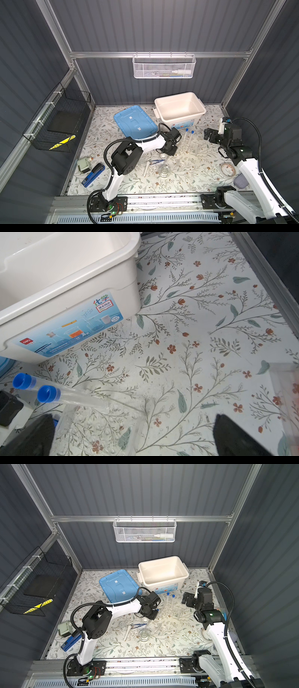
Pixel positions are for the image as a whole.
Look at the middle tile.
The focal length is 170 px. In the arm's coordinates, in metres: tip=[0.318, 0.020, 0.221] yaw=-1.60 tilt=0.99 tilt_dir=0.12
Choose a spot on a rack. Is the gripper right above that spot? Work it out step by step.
Rack: at (101, 430)
Going straight down, the gripper lands at: (158, 426)
Gap right in the image ≈ -0.100 m
Gap up in the image ≈ -0.006 m
Image right, in the arm's axes = (cos(yaw), sin(yaw)) = (cos(-1.60), sin(-1.60)) = (-0.029, -1.000)
Image up, in the arm's axes = (-sin(yaw), cos(yaw)) = (1.000, -0.029)
Move = gap right * image right + gap up * image up = -0.100 * (-0.029, -1.000) + (-0.006) * (1.000, -0.029) = (-0.003, 0.100) m
New position = tip + move = (0.318, 0.020) + (-0.003, 0.100) = (0.315, 0.120) m
Distance to move = sqrt((-0.003)^2 + 0.100^2) = 0.100 m
Lined up (within 0.02 m)? 0.100 >= 0.02, so no
